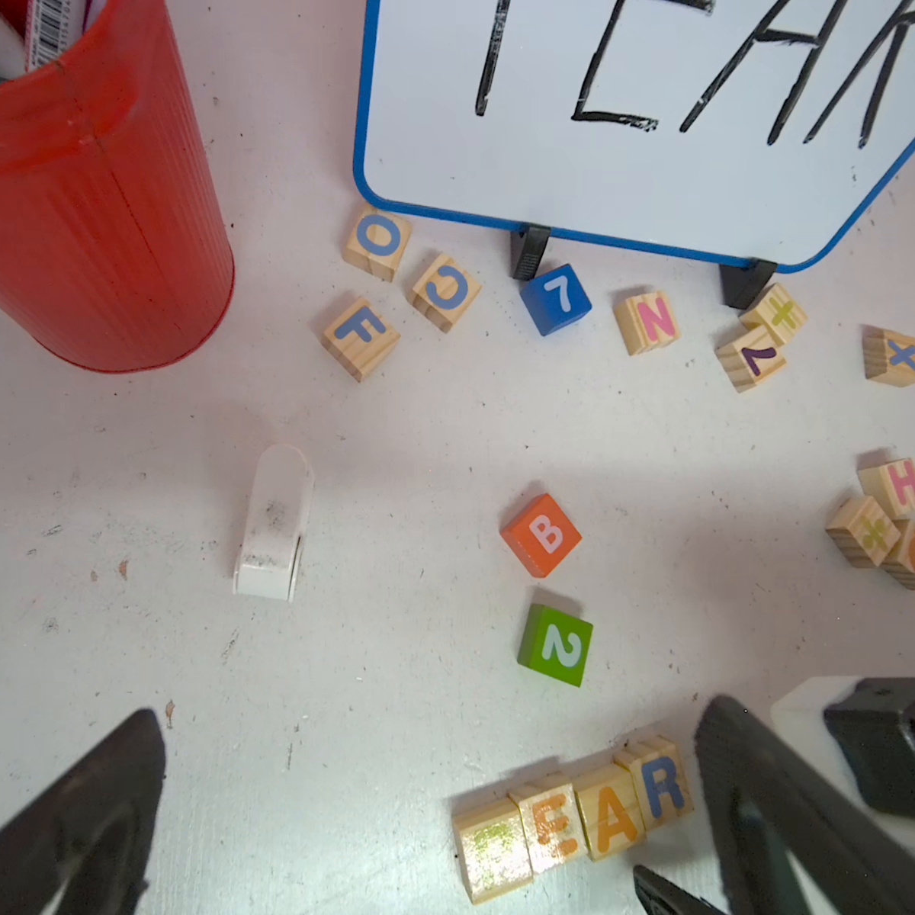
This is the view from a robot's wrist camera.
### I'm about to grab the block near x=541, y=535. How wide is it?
~32 mm

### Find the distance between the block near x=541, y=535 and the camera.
~267 mm

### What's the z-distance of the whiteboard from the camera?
~280 mm

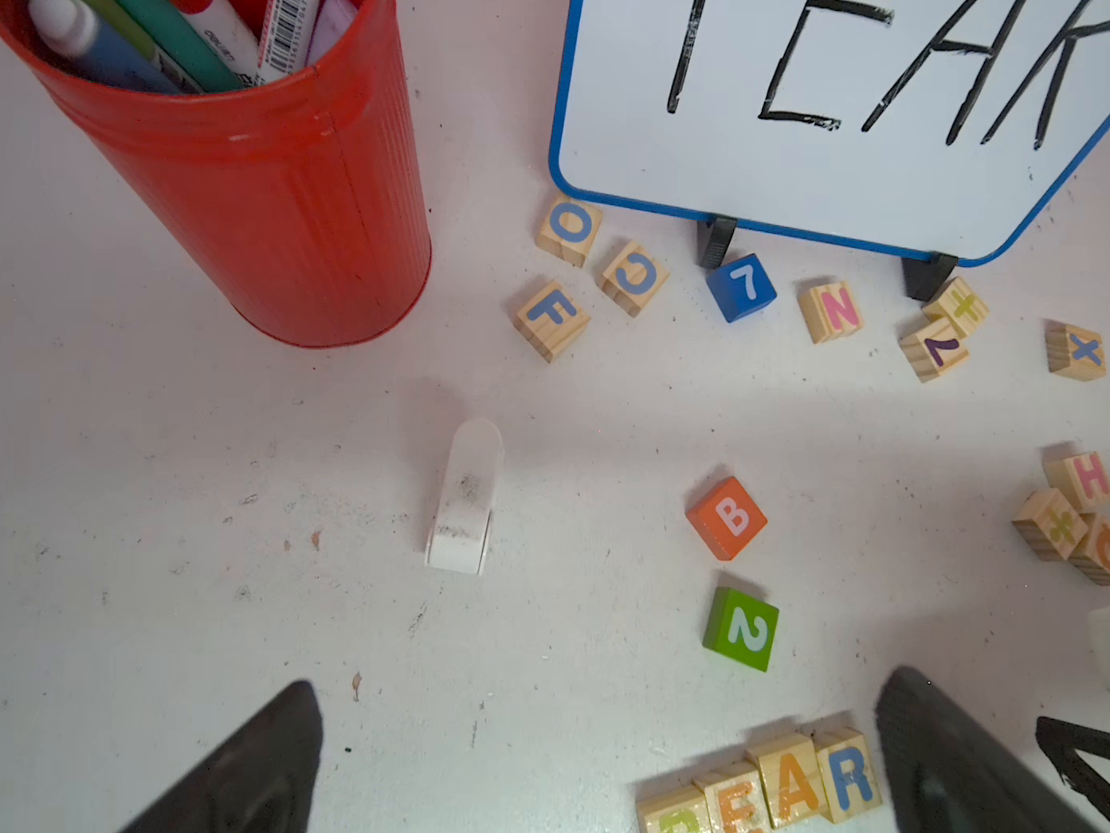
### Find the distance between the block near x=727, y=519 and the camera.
~280 mm

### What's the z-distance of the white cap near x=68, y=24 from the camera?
~147 mm

